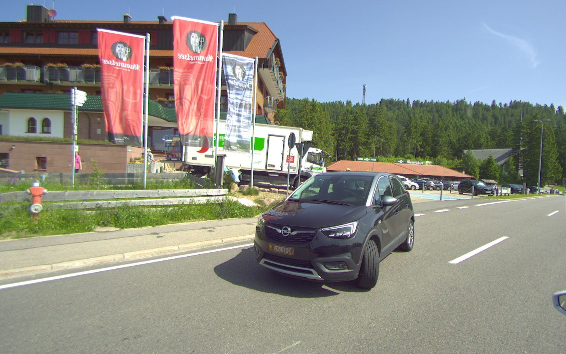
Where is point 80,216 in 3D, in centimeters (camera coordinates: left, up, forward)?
(473, -83, 672)

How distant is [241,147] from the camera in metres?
13.0

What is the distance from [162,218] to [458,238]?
762 centimetres

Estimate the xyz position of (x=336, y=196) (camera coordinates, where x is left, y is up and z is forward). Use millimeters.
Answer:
(-1048, -327, 5901)

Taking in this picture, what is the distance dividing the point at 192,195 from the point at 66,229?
322cm

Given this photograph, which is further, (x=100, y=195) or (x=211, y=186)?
(x=211, y=186)

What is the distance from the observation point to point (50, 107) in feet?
75.5

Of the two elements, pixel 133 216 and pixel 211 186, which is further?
pixel 211 186

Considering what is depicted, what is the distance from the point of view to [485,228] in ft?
28.9

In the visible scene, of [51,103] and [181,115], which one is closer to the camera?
[181,115]

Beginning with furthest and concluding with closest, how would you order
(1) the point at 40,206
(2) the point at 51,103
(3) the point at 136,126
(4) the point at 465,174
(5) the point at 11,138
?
(4) the point at 465,174 → (2) the point at 51,103 → (5) the point at 11,138 → (3) the point at 136,126 → (1) the point at 40,206

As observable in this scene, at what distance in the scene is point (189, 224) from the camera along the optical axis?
764 cm

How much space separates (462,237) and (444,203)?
9935 mm

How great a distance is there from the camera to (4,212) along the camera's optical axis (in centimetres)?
611

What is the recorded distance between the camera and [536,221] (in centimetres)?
1063

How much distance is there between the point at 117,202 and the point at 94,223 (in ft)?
2.51

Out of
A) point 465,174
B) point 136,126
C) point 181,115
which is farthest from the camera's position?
point 465,174

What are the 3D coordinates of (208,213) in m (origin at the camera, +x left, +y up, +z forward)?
(2.31, -0.99, 8.78)

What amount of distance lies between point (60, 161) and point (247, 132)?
1572 cm

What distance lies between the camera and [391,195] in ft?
17.5

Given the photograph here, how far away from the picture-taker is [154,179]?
37.4 feet

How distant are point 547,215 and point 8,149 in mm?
31934

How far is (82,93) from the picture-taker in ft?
34.7
